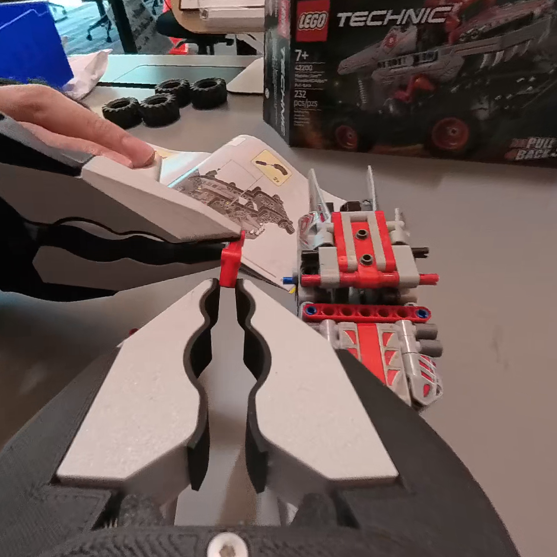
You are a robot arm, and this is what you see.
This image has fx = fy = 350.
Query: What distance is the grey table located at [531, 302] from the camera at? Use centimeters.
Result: around 26.3 centimeters
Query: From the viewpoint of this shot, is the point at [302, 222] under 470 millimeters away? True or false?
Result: true
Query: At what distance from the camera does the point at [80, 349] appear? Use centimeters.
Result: around 23.5 centimeters
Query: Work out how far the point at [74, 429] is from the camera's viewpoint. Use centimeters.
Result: around 6.3 centimeters
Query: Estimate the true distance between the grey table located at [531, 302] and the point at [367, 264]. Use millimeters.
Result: around 166 millimeters
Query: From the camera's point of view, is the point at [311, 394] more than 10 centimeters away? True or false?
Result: false
